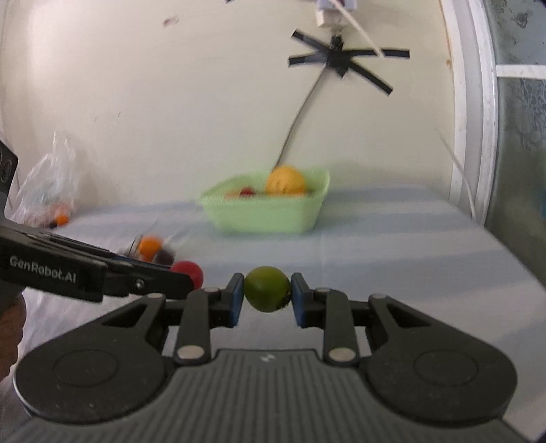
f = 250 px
Give the 3D distance separating the big yellow fruit @ (285,180) and point (411,400). (Unit: mm) No need to be exact. Format: JSON
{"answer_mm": 360}

Are the camera and the big yellow fruit @ (285,180) separated by more than 200 mm? Format: JSON
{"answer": true}

What is the depth value of the table @ (392,259), in mm? No need to be exact. Format: JSON
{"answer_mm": 239}

